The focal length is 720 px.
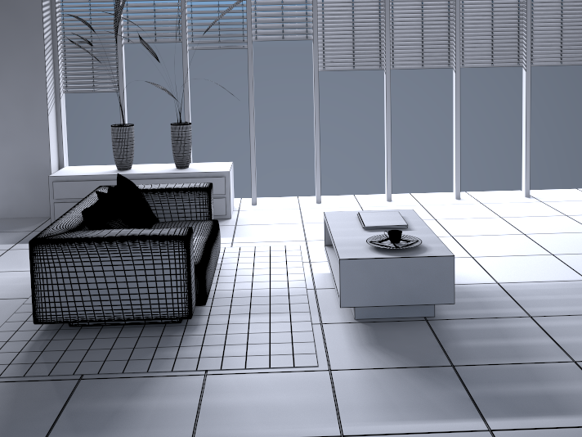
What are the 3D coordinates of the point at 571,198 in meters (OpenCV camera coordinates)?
(2.85, -0.21, 7.35)

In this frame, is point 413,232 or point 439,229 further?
point 439,229

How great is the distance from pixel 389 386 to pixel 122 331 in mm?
1588

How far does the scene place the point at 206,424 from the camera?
10.4 feet

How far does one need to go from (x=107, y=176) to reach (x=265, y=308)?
2.86 meters

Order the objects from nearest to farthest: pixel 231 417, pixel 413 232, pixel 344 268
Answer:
1. pixel 231 417
2. pixel 344 268
3. pixel 413 232

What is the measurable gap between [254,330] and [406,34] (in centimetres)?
413

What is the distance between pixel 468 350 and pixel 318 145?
3.77 meters

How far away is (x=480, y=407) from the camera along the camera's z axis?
128 inches

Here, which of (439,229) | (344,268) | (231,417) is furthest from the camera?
(439,229)

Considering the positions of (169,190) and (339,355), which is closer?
(339,355)

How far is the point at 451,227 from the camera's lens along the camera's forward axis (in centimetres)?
632

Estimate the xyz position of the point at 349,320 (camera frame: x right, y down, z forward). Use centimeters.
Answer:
(34, 58, 427)

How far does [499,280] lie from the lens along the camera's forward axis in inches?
193

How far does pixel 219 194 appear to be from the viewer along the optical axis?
674cm

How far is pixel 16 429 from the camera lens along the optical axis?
3179mm

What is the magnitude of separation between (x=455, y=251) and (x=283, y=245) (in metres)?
1.35

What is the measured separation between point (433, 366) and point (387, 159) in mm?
3896

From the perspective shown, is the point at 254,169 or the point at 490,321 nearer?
the point at 490,321

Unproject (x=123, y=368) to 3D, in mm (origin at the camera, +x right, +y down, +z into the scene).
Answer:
(-828, 733, 3716)

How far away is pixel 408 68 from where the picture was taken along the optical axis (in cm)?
722

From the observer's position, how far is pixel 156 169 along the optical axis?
6897mm

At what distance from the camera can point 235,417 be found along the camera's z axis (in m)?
3.23
